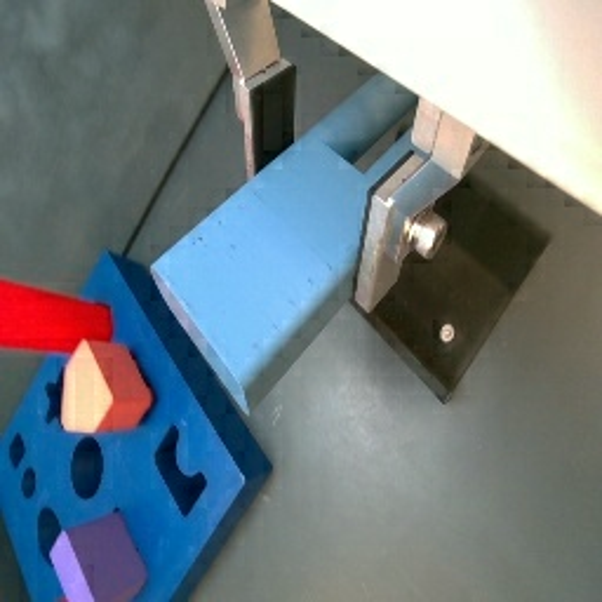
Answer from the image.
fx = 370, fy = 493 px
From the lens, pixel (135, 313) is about 34 centimeters away.
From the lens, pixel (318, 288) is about 13 centimeters away.
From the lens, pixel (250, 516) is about 33 centimeters away.
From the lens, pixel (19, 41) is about 34 centimeters away.
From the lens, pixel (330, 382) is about 32 centimeters away.
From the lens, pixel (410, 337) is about 29 centimeters away.
